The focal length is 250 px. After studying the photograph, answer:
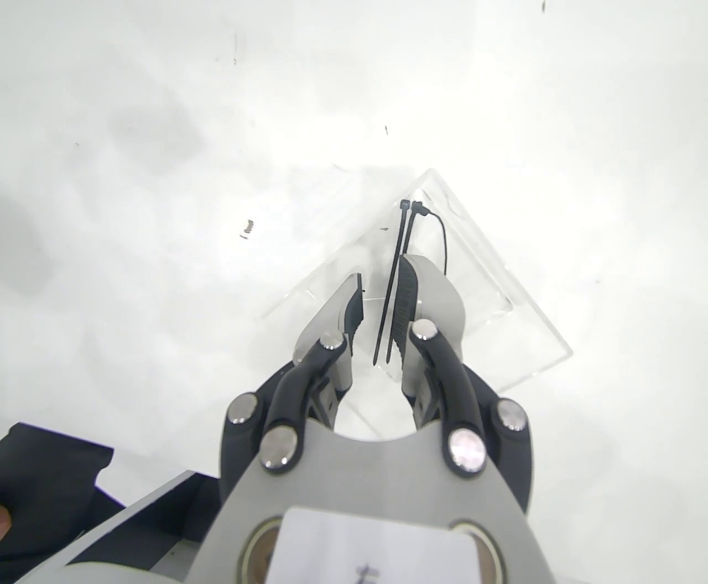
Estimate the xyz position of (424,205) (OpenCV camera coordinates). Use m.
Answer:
(0.025, -0.035, 0.126)

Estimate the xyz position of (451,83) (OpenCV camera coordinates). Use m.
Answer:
(0.034, -0.086, 0.111)

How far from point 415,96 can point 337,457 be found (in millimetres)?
140

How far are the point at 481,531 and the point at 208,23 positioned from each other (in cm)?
20.3

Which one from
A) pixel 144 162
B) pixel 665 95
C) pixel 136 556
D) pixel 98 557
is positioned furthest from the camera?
pixel 136 556

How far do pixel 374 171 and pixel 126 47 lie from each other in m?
0.132

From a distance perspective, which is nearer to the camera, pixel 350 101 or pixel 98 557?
pixel 350 101

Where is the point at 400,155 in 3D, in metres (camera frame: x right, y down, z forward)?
(0.013, -0.058, 0.121)

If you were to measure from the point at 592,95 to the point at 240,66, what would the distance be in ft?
0.525

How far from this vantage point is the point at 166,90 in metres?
0.121

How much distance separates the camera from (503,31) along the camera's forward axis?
105mm

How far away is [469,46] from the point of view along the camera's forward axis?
0.107m

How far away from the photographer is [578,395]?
14.9cm

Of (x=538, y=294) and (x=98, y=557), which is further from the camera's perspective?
(x=98, y=557)

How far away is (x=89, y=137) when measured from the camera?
5.10 inches

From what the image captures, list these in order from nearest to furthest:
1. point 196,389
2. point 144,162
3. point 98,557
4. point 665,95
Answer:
point 665,95 → point 144,162 → point 196,389 → point 98,557

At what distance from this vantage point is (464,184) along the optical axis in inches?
4.81

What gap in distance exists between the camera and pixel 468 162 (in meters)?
0.120

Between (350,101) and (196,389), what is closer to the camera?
(350,101)

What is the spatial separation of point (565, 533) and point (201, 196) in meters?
0.331

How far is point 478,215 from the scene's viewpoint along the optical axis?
12.6 cm

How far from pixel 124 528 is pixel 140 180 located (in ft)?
1.445

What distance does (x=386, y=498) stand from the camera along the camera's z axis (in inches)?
2.03
